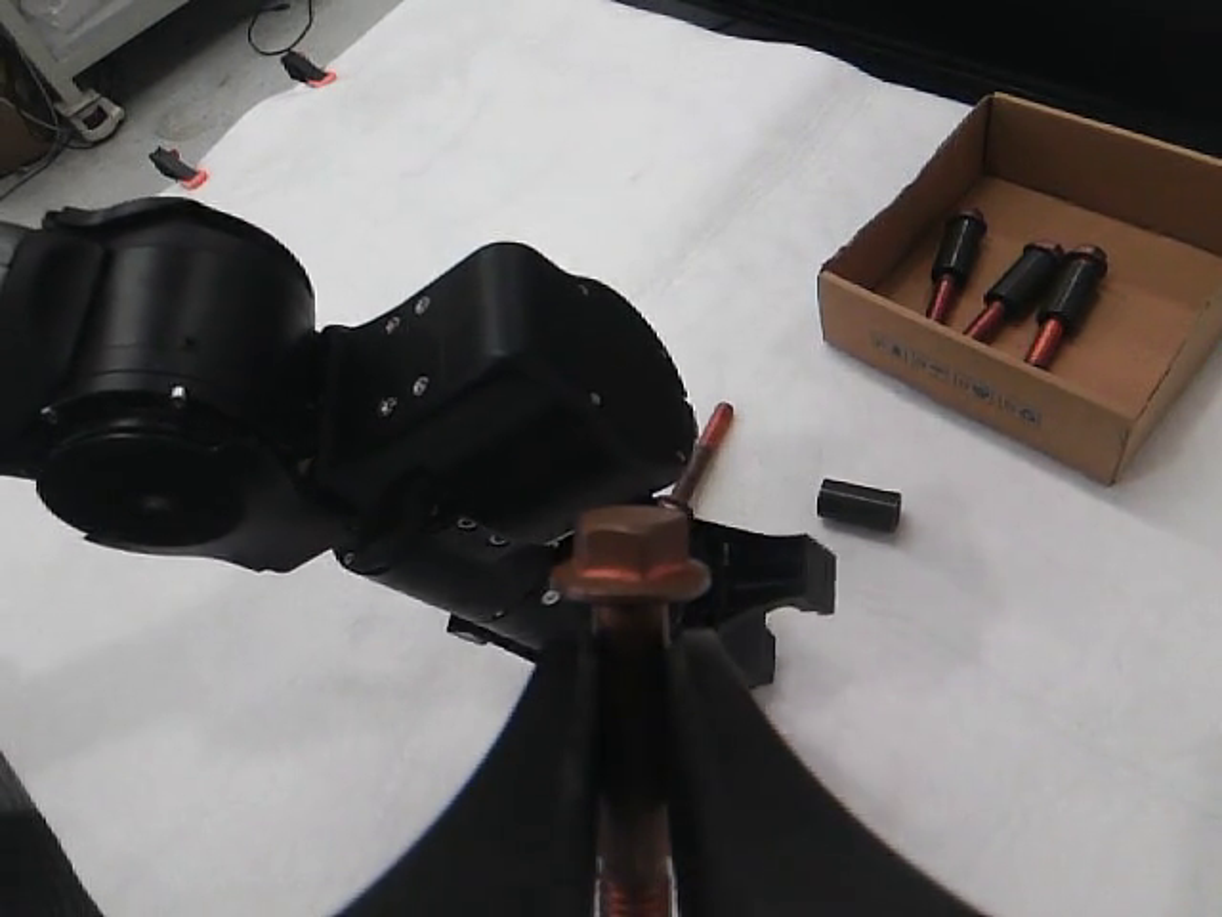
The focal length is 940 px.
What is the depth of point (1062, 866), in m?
0.315
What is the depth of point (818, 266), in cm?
47.9
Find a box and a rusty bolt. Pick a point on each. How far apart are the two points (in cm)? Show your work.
Box: pixel (1058, 176), depth ≈ 45.7 cm
Rusty bolt: pixel (631, 549), depth ≈ 10.2 cm
Gap across the image ≈ 24.6 cm
Depth gap = 45.7 - 10.2 = 35.5 cm
Total distance = √(gap across the image² + depth gap²) = √(24.6² + 35.5²) = 43.2 cm
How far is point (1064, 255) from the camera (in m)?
0.436
